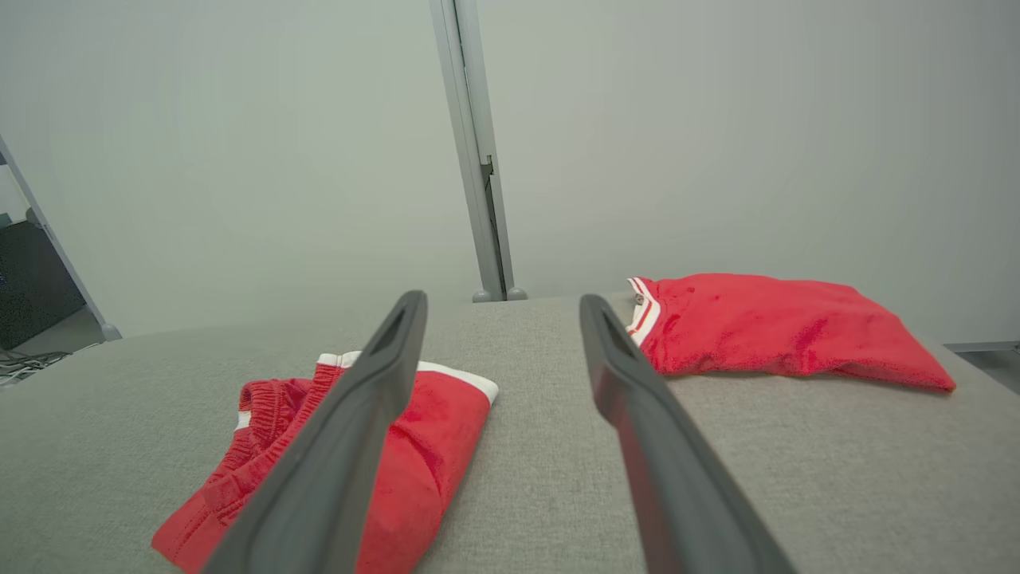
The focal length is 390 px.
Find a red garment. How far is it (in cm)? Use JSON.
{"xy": [720, 321], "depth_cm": 31.8}
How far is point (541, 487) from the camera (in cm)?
23.1
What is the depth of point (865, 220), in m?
0.663
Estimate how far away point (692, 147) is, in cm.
64.5
